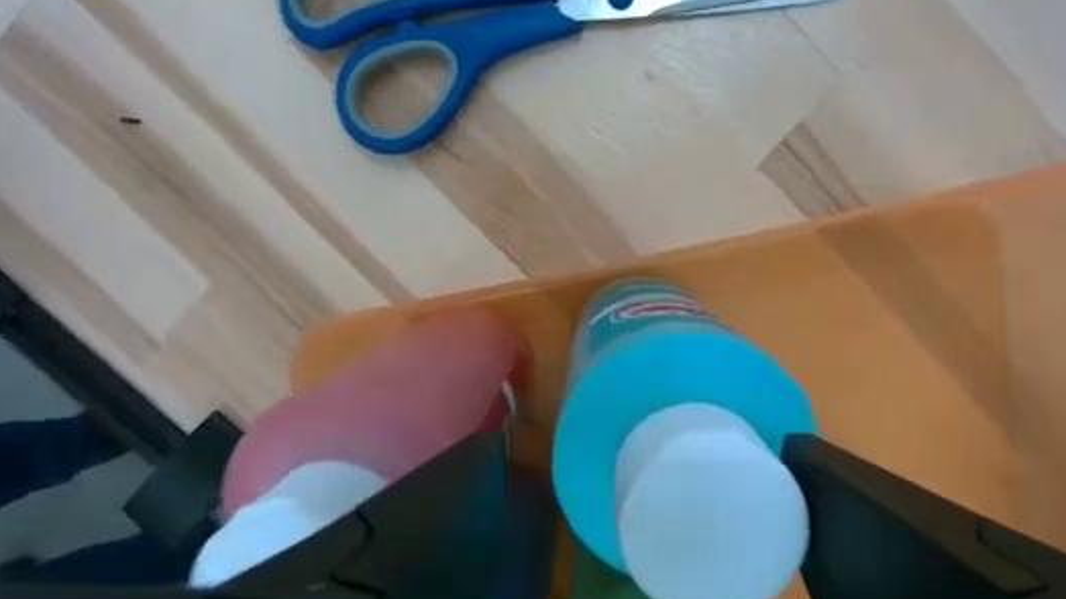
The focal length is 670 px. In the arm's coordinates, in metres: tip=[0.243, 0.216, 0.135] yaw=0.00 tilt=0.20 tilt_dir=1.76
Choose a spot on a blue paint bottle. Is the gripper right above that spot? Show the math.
Blue paint bottle: at (675, 455)
Where the gripper would land: (650, 460)
Error right in the image: about 0.003 m
Error up in the image: about 0.007 m
Image right, in the arm's axes = (cos(yaw), sin(yaw)) = (cos(0.00), sin(0.00)) = (1.000, 0.000)
Image up, in the arm's axes = (-sin(yaw), cos(yaw)) = (0.000, 1.000)
Move = error right * image right + error up * image up = 0.003 * (1.000, 0.000) + 0.007 * (0.000, 1.000) = (0.003, 0.007) m
Target = tip + move = (0.243, 0.216) + (0.003, 0.007) = (0.246, 0.223) m
Distance to move = sqrt(0.003^2 + 0.007^2) = 0.008 m
Lined up (within 0.02 m)? 0.008 < 0.02, so yes
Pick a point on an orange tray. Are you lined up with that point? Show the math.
Orange tray: at (991, 302)
Where the gripper would land: (650, 460)
Error right in the image: about 0.140 m
Error up in the image: about 0.013 m
Image right, in the arm's axes = (cos(yaw), sin(yaw)) = (cos(0.00), sin(0.00)) = (1.000, 0.000)
Image up, in the arm's axes = (-sin(yaw), cos(yaw)) = (0.000, 1.000)
Move = error right * image right + error up * image up = 0.140 * (1.000, 0.000) + 0.013 * (0.000, 1.000) = (0.140, 0.013) m
Target = tip + move = (0.243, 0.216) + (0.140, 0.013) = (0.383, 0.229) m
Distance to move = sqrt(0.140^2 + 0.013^2) = 0.141 m
Lined up (within 0.02 m)? 0.141 >= 0.02, so no
